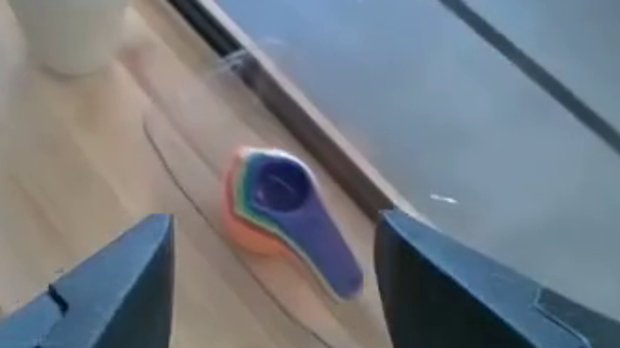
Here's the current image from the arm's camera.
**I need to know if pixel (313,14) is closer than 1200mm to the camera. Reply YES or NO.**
NO

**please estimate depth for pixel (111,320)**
The z-distance from the camera to pixel (111,320) is 64mm.

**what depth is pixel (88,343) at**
Pixel (88,343) lies at roughly 59mm from the camera.

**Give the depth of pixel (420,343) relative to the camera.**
The photo places pixel (420,343) at a depth of 93mm.

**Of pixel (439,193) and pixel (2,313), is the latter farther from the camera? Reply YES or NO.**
NO

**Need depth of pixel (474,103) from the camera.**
From the lens, pixel (474,103) is about 2030mm away.

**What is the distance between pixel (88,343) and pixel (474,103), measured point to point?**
The Euclidean distance from pixel (88,343) to pixel (474,103) measures 2059mm.

